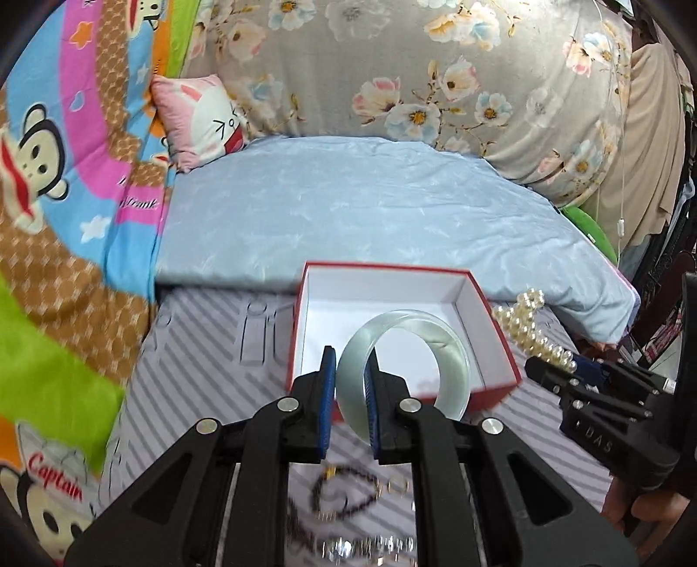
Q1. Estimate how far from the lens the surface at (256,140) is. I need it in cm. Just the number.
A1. 90.9

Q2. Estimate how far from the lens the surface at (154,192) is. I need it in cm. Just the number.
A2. 42.7

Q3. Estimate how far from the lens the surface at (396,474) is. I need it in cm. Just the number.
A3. 20.5

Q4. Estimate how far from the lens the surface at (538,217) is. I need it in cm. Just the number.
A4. 70.6

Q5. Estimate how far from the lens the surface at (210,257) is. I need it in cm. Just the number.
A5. 36.9

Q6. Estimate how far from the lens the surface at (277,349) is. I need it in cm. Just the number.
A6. 30.8

